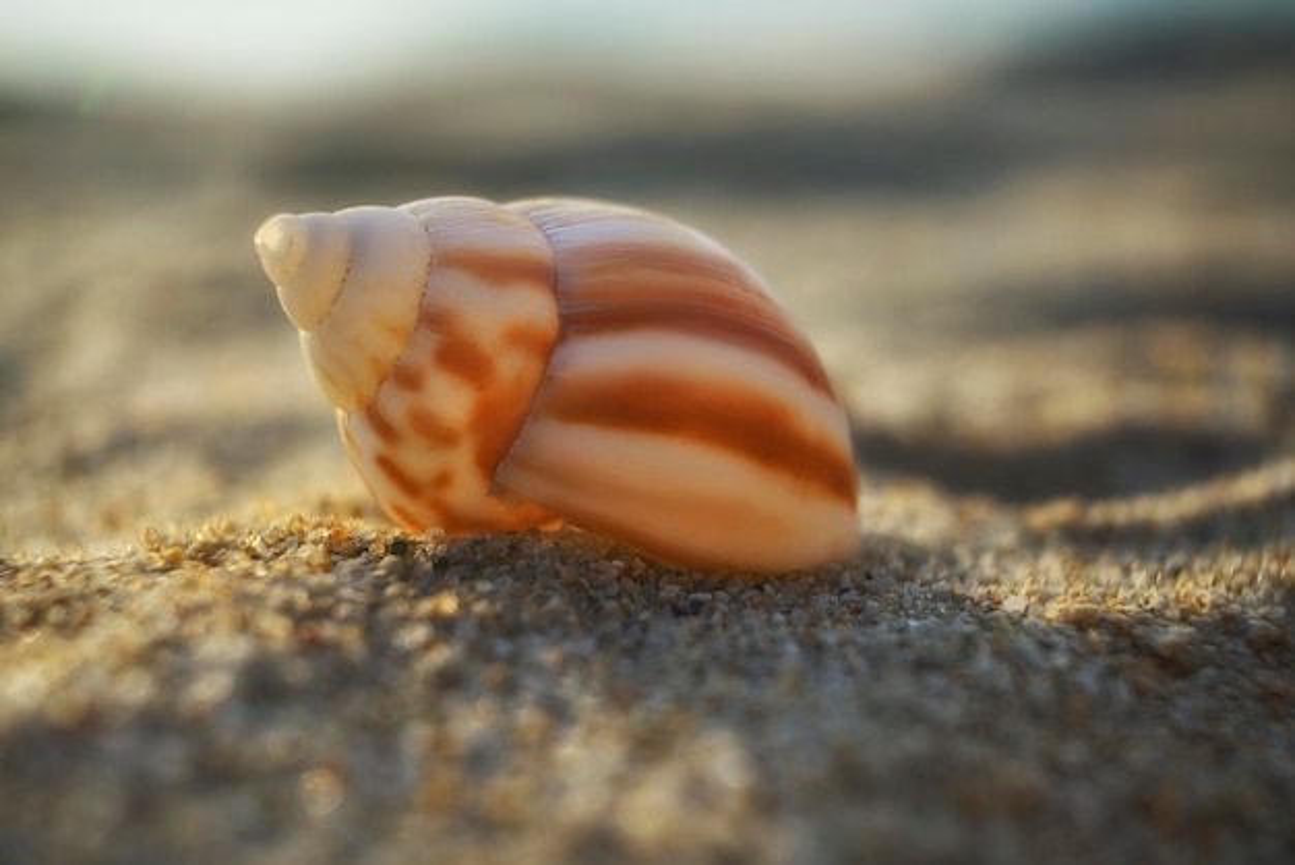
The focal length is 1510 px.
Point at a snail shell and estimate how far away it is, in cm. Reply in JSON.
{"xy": [567, 379], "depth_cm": 7.1}
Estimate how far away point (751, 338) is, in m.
0.073
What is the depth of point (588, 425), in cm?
7.0
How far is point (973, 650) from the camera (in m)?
0.067
